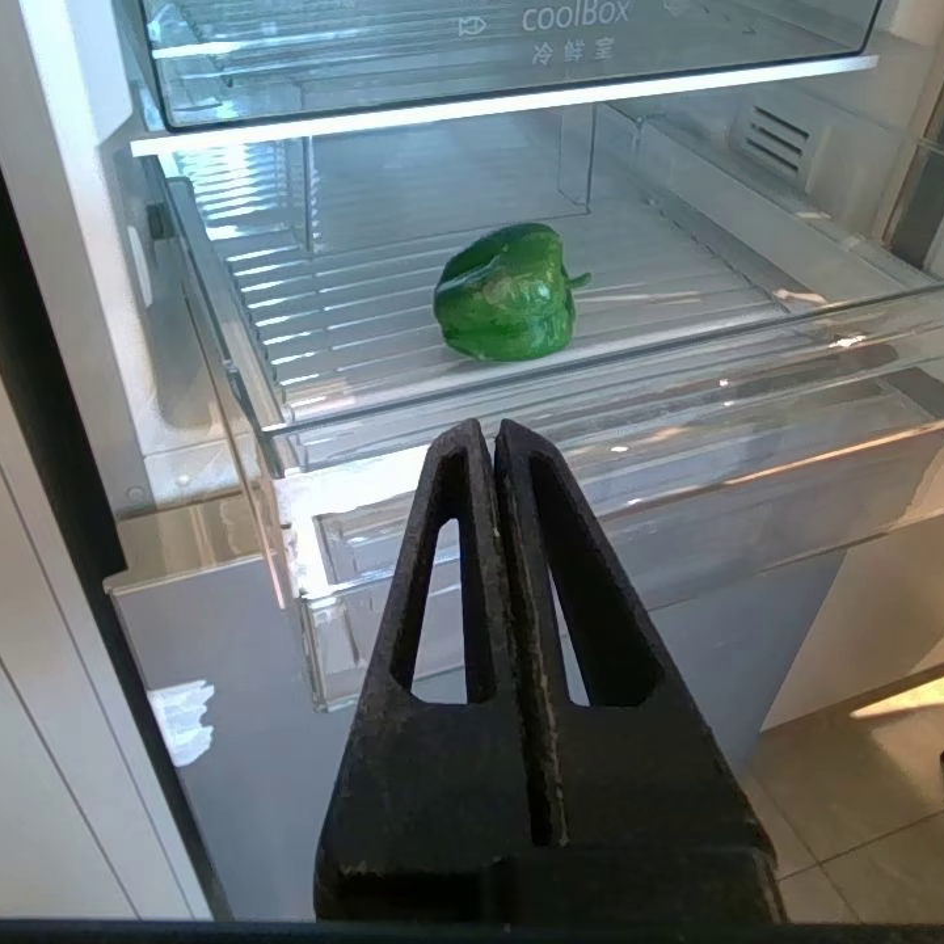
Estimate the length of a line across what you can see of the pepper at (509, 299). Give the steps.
Physical span ~ 8.3 cm
Edge pixels: (442, 333), (566, 271)
Span in pixels = sqrt((566 - 442)**2 + (333 - 271)**2) = 139 px
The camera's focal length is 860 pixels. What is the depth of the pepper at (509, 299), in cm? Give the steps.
Depth = focal length * physical span / span in pixels = 860 * 8.3 / 139 = 51.4 cm
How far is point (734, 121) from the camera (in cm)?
69.3
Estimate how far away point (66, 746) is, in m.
0.697
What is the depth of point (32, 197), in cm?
41.0
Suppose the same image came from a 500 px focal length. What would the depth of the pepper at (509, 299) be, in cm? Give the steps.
Depth = focal length * physical span / span in pixels = 500 * 8.3 / 139 = 29.9 cm
